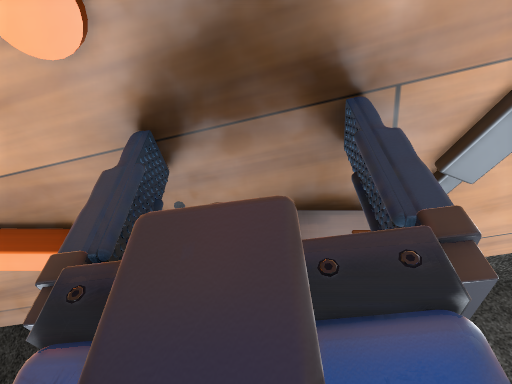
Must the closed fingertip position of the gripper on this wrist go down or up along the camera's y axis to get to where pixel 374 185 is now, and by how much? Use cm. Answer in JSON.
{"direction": "down", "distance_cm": 2.5}

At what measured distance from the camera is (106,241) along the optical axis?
0.101 meters

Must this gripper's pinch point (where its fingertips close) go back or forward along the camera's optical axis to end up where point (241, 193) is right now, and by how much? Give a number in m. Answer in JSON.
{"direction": "forward", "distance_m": 0.031}

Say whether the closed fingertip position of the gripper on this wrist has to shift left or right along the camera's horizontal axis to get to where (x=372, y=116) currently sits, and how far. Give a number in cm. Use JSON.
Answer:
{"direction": "right", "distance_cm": 5.2}

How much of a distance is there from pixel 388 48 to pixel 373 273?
105 millimetres

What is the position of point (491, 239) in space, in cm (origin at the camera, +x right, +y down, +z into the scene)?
(17.6, 3.5, 22.7)

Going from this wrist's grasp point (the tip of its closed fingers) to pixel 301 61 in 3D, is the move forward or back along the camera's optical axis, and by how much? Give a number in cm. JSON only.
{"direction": "back", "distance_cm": 2.4}

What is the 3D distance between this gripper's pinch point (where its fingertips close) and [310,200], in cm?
6.2

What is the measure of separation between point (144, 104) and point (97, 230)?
0.068 m

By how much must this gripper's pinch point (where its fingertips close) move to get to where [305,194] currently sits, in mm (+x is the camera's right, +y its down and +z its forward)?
(34, 29, 33)

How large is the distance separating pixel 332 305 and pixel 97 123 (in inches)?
5.55

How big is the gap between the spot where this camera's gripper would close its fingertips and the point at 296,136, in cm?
2.4

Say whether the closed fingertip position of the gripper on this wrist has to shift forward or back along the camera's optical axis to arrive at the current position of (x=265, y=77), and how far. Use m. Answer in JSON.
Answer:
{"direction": "back", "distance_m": 0.019}

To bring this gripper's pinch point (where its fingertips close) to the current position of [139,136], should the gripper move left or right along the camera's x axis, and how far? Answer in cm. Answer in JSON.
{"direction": "left", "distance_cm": 5.3}

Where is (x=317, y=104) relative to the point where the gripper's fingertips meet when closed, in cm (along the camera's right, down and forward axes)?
(3.3, -1.5, -1.0)

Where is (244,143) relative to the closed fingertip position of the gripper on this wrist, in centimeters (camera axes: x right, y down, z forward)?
(-0.3, 0.2, 0.5)

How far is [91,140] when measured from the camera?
6.19 inches

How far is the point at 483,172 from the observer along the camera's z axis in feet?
0.550

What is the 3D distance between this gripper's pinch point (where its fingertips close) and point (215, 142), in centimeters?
1.9

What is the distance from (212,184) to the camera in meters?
0.181
